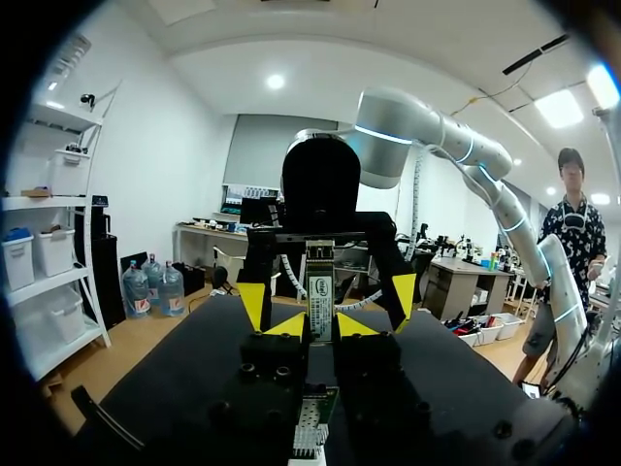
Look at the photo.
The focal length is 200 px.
- Point to an optical module.
- [319, 291]
- What's the depth to pixel [220, 386]? (in m)
- Pixel [220, 386] sits about 0.22 metres away.
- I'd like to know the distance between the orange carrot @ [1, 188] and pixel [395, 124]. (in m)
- I don't see the orange carrot anywhere in the frame.
